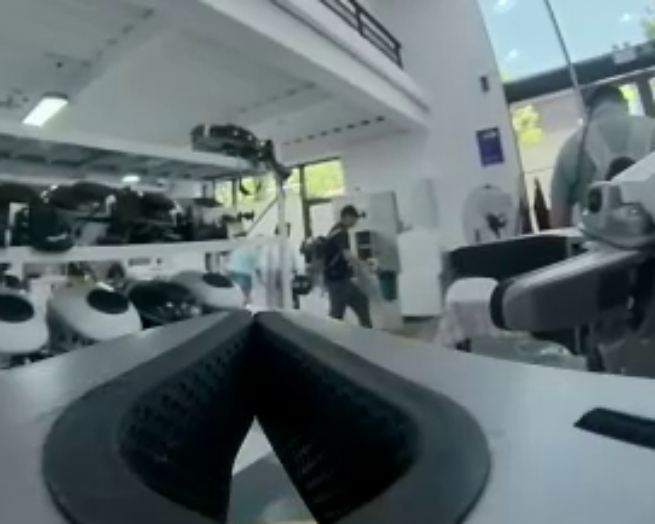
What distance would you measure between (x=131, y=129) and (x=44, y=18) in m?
2.132

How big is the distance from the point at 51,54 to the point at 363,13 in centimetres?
330.0

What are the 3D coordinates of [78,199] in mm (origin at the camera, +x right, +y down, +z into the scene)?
(-935, -187, 1183)

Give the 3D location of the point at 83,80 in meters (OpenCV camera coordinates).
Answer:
(-1.795, -1.253, 2.070)

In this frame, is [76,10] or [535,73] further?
[535,73]

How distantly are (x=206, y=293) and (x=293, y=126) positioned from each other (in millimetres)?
3635

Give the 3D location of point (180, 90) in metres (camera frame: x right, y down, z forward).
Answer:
(-1.298, -1.490, 2.823)

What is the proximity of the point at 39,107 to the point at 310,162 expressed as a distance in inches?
162.53

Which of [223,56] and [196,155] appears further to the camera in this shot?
[223,56]

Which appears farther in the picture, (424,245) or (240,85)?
(424,245)

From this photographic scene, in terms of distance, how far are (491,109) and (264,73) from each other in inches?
117.88

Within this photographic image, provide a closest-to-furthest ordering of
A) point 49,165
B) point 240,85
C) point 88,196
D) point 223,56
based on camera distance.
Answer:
point 88,196
point 49,165
point 223,56
point 240,85

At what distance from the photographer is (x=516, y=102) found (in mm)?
4235

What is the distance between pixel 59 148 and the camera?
1.108 metres

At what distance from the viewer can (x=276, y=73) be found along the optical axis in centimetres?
286.9

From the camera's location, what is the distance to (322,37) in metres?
2.342

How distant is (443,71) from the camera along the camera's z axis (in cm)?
440.8

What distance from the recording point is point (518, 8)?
3.957 meters

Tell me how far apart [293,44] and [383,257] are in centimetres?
322.7

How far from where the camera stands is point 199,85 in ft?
9.232

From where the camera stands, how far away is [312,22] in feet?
7.002

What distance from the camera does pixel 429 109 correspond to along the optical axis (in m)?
4.571

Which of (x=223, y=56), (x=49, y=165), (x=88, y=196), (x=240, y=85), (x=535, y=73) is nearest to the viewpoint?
(x=88, y=196)
